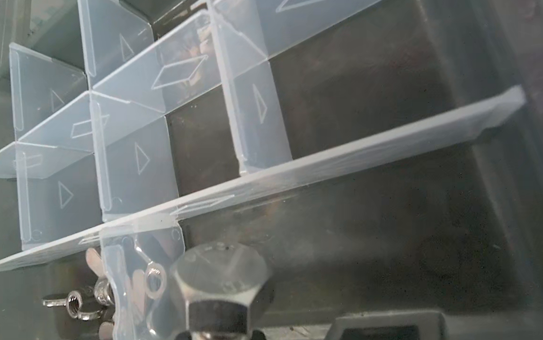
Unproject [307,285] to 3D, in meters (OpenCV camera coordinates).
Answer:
(0.015, 0.050, 0.153)

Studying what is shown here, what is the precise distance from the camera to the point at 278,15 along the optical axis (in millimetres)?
135

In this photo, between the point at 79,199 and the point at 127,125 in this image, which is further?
the point at 79,199

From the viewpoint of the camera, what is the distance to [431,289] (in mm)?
133

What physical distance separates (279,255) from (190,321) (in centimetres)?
9.1

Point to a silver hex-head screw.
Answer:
[221,281]

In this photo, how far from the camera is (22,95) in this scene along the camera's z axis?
7.01 inches

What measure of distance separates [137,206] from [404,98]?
0.424 feet

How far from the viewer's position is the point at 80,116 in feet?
0.53

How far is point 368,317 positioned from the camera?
0.462 ft

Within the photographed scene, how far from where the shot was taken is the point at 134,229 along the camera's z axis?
14.1 cm

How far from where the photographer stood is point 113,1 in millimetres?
167

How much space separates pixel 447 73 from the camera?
138mm

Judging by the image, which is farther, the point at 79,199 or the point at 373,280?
the point at 79,199

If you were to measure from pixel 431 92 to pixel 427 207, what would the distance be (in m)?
0.04

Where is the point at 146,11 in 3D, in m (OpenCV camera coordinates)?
(-0.078, -0.092, 0.188)

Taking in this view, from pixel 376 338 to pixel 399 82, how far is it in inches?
3.72

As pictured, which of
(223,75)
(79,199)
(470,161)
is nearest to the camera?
(223,75)
